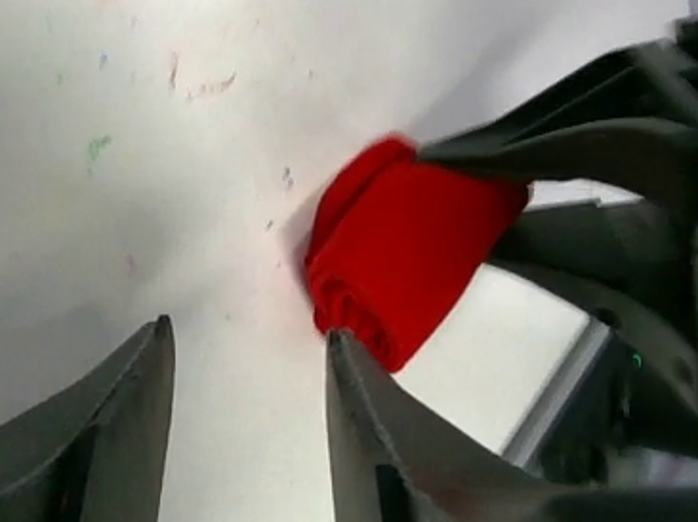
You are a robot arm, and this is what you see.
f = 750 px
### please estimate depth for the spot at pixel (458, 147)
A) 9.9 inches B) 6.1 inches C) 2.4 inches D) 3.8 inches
A

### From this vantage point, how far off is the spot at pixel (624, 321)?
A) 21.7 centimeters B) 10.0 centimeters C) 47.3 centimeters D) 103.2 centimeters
A

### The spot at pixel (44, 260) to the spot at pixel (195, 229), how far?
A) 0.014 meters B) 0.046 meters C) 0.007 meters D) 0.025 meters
B

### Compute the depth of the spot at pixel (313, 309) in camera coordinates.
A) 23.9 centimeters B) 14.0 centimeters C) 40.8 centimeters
A

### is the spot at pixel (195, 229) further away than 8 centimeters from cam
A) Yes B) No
A

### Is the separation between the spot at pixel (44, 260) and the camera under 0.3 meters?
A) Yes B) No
A

